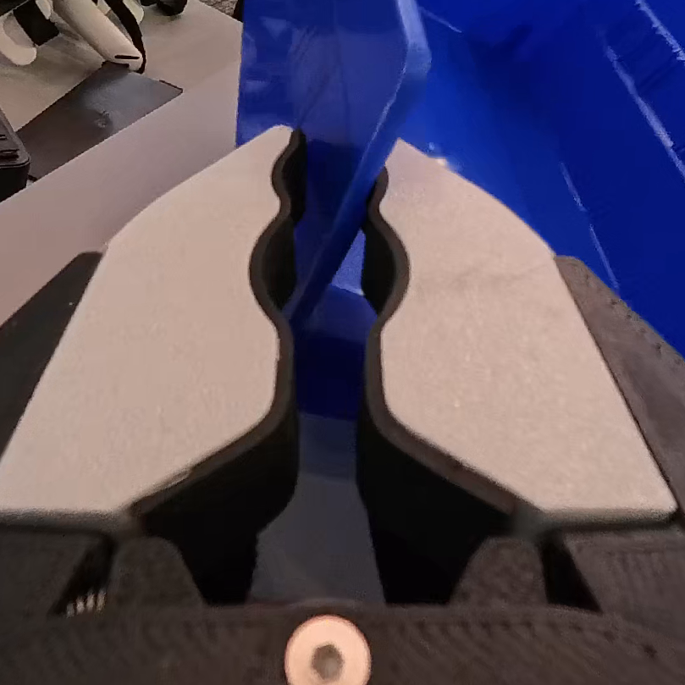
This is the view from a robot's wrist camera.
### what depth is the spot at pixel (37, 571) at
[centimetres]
About 6.4 centimetres.

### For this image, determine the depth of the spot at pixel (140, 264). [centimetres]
About 9.1 centimetres.

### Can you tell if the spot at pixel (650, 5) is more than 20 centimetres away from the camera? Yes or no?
Yes.

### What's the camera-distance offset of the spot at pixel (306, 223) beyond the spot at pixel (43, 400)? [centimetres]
About 5.2 centimetres.

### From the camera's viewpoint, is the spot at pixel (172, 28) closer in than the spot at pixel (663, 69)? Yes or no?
No.

